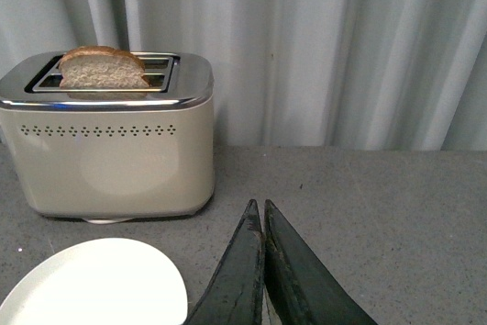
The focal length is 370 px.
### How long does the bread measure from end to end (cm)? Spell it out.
nine centimetres

